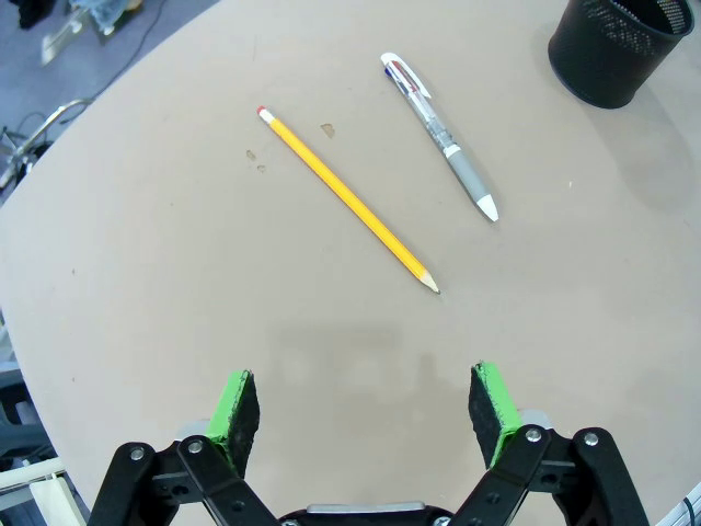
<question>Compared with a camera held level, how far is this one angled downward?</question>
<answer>79°.</answer>
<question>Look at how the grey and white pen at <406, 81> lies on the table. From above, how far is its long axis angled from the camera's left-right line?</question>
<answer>63°.</answer>
